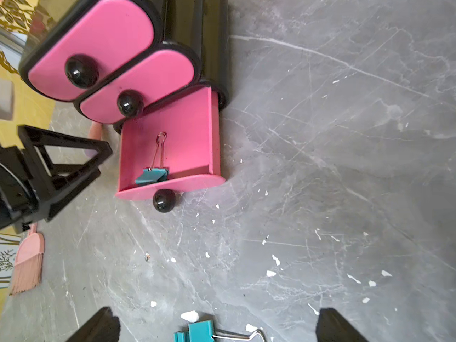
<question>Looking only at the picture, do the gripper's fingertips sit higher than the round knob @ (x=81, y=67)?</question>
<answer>No.</answer>
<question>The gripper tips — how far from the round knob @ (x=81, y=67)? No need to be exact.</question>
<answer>The gap is 25 centimeters.</answer>
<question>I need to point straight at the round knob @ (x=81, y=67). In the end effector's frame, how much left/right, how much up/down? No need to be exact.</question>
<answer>It's 13 centimeters to the left and 8 centimeters up.</answer>
